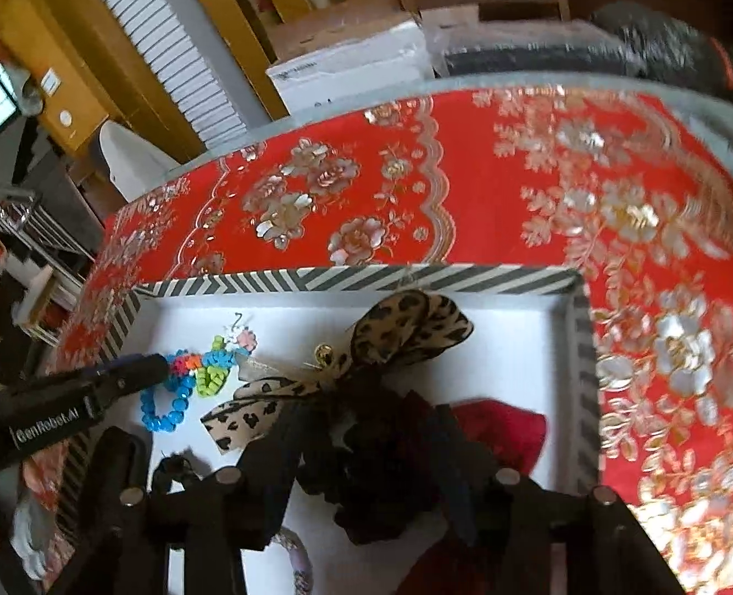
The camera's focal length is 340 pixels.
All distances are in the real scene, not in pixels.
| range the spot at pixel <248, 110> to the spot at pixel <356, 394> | 43.6 inches |
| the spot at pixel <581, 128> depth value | 9.5 inches |
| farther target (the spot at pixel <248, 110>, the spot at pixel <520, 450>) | the spot at pixel <248, 110> |
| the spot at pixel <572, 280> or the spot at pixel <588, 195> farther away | the spot at pixel <588, 195> |
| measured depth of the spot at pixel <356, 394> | 5.8 inches |
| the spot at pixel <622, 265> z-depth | 6.3 inches |
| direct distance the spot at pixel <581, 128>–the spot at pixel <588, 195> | 4.3 inches |
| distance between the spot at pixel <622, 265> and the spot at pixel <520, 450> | 5.2 inches |
